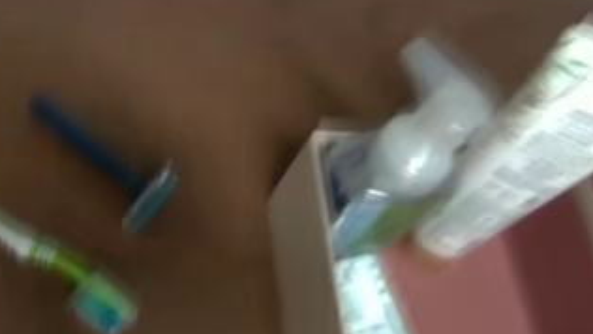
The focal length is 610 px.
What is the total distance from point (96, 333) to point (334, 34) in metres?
0.32

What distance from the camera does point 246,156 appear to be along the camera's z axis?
44.2 cm

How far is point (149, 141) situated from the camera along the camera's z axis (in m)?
0.42

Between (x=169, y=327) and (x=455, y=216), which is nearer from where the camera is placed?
(x=169, y=327)

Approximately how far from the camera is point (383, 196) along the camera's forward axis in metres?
0.34

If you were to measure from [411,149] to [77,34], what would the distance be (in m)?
0.27

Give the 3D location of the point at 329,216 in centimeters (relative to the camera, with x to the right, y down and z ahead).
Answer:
(1.7, 2.7, 32.9)

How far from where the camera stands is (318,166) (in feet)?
1.12

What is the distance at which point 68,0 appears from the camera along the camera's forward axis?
18.05 inches

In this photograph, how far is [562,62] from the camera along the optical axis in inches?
11.60

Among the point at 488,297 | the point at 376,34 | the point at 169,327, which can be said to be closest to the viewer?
the point at 169,327

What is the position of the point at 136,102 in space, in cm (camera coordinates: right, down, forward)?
(-11.7, -4.7, 43.4)

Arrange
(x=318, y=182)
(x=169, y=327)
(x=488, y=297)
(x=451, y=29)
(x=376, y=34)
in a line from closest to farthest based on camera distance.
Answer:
(x=318, y=182) → (x=169, y=327) → (x=488, y=297) → (x=376, y=34) → (x=451, y=29)

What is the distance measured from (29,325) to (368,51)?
0.35 m

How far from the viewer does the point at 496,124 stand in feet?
1.10

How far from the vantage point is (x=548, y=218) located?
0.43m

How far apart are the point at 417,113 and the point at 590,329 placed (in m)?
0.20

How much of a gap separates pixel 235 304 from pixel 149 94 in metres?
0.17

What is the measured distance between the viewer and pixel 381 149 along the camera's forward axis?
1.070 feet

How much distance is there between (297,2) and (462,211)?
25.6 centimetres

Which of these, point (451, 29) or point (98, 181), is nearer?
point (98, 181)

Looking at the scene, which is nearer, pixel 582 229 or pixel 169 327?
pixel 169 327

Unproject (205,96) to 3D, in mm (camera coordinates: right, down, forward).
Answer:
(-69, -53, 455)
